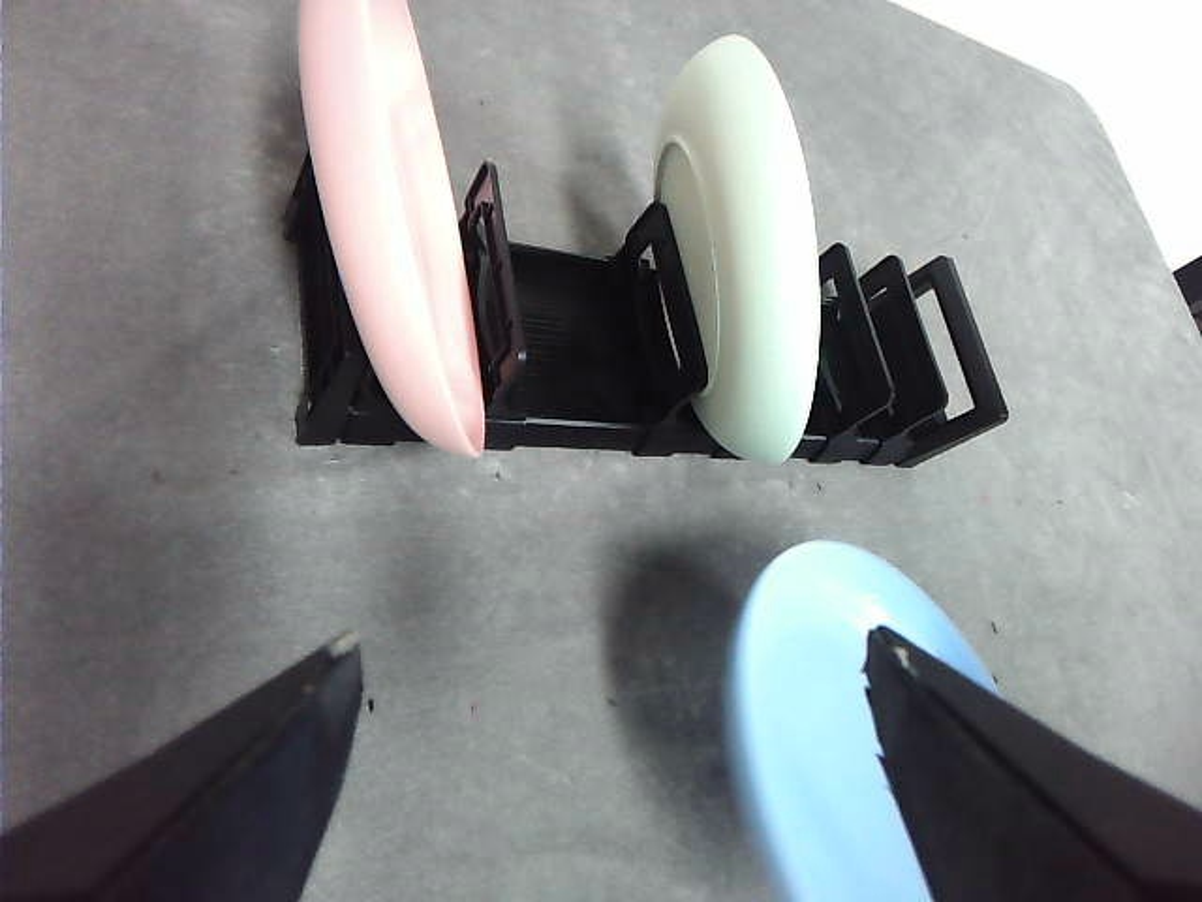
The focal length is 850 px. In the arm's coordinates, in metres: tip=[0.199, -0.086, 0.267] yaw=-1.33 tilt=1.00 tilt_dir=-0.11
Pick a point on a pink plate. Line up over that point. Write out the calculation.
Pink plate: at (385, 209)
Where the gripper would land: (293, 857)
Error right in the image ~ -0.034 m (measured in the arm's xy plane; from this camera angle, the point appears right of the landing spot)
Error up in the image ~ 0.151 m
Image right, in the arm's axes = (cos(yaw), sin(yaw)) = (cos(-1.33), sin(-1.33)) = (0.238, -0.971)
Image up, in the arm's axes = (-sin(yaw), cos(yaw)) = (0.971, 0.238)
Move = error right * image right + error up * image up = -0.034 * (0.238, -0.971) + 0.151 * (0.971, 0.238) = (0.139, 0.069) m
Goal = tip + move = (0.199, -0.086) + (0.139, 0.069) = (0.338, -0.017) m
Length of the move = sqrt(0.139**2 + 0.069**2) = 0.155 m
Lined up before moving (within 0.02 m)? 0.155 >= 0.02, so no
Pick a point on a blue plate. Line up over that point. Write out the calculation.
Blue plate: at (827, 715)
Where the gripper would land: (293, 857)
Error right in the image ~ 0.199 m
Error up in the image ~ 0.058 m
Image right, in the arm's axes = (cos(yaw), sin(yaw)) = (cos(-1.33), sin(-1.33)) = (0.238, -0.971)
Image up, in the arm's axes = (-sin(yaw), cos(yaw)) = (0.971, 0.238)
Move = error right * image right + error up * image up = 0.199 * (0.238, -0.971) + 0.058 * (0.971, 0.238) = (0.104, -0.179) m
Goal = tip + move = (0.199, -0.086) + (0.104, -0.179) = (0.303, -0.265) m
Length of the move = sqrt(0.104**2 + (-0.179)**2) = 0.207 m
Lined up before moving (within 0.02 m)? 0.207 >= 0.02, so no
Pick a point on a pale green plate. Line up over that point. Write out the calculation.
Pale green plate: at (752, 247)
Where the gripper would land: (293, 857)
Error right in the image ~ 0.102 m
Error up in the image ~ 0.201 m
Image right, in the arm's axes = (cos(yaw), sin(yaw)) = (cos(-1.33), sin(-1.33)) = (0.238, -0.971)
Image up, in the arm's axes = (-sin(yaw), cos(yaw)) = (0.971, 0.238)
Move = error right * image right + error up * image up = 0.102 * (0.238, -0.971) + 0.201 * (0.971, 0.238) = (0.219, -0.051) m
Goal = tip + move = (0.199, -0.086) + (0.219, -0.051) = (0.418, -0.137) m
Length of the move = sqrt(0.219**2 + (-0.051)**2) = 0.225 m
Lined up before moving (within 0.02 m)? 0.225 >= 0.02, so no
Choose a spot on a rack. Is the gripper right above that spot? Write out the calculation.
Rack: at (566, 339)
Where the gripper would land: (293, 857)
Error right in the image ~ 0.090 m
Error up in the image ~ 0.258 m
Image right, in the arm's axes = (cos(yaw), sin(yaw)) = (cos(-1.33), sin(-1.33)) = (0.238, -0.971)
Image up, in the arm's axes = (-sin(yaw), cos(yaw)) = (0.971, 0.238)
Move = error right * image right + error up * image up = 0.090 * (0.238, -0.971) + 0.258 * (0.971, 0.238) = (0.272, -0.026) m
Goal = tip + move = (0.199, -0.086) + (0.272, -0.026) = (0.471, -0.112) m
Length of the move = sqrt(0.272**2 + (-0.026)**2) = 0.273 m
Lined up (within 0.02 m)? 0.273 >= 0.02, so no
